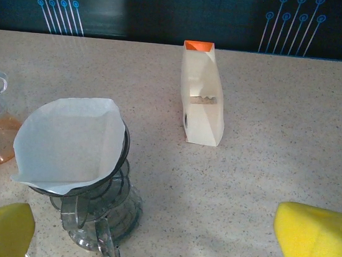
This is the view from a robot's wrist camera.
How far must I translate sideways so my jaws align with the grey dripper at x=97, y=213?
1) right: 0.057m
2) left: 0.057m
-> 2
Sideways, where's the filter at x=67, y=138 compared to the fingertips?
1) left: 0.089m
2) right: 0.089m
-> 1
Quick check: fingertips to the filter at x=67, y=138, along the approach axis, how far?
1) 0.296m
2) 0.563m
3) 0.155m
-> 3
